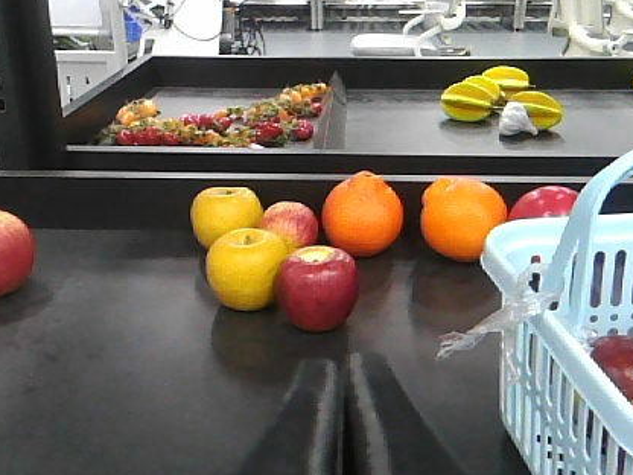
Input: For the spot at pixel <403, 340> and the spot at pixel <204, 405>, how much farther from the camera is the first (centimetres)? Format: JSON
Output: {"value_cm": 9.2}
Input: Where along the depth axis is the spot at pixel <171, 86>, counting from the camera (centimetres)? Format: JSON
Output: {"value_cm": 166.9}
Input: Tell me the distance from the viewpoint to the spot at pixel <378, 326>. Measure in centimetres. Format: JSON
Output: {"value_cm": 70.8}
